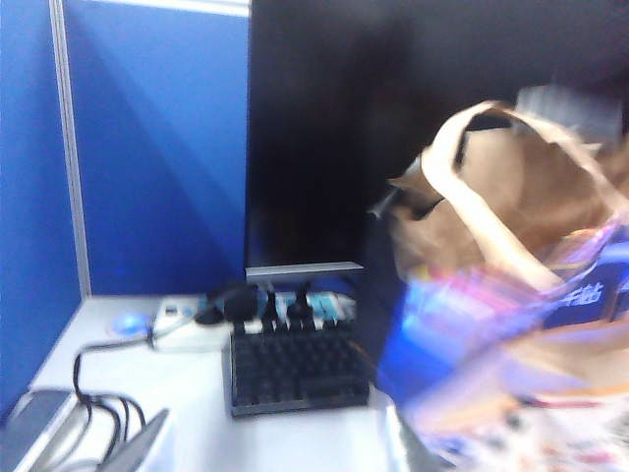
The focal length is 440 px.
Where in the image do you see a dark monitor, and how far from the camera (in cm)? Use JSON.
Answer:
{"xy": [324, 128], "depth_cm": 50.0}

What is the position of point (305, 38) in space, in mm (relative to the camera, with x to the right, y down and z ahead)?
(-18, -204, 461)

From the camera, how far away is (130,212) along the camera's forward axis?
68.6 centimetres

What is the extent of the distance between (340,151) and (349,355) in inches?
10.01

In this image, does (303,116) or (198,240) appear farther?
(198,240)

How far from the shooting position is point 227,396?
21.03 inches

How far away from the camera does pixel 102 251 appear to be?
2.300 ft

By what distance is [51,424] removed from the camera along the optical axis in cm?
43.5

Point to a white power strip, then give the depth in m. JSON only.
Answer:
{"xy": [187, 324], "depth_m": 0.615}

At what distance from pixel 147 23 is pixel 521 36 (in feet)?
1.55

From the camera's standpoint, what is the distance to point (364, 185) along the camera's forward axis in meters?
0.54

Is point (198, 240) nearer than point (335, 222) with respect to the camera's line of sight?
No

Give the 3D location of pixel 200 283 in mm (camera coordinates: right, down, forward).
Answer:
(-207, 79, 758)

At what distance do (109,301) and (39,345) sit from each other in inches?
6.69

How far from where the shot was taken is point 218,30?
2.018 ft

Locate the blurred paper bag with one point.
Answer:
(511, 295)

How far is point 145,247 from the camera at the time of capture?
28.06 inches

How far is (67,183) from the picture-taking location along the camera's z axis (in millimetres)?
628

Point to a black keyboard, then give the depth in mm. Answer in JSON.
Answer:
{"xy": [295, 369], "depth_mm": 538}

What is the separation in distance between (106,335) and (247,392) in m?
0.26
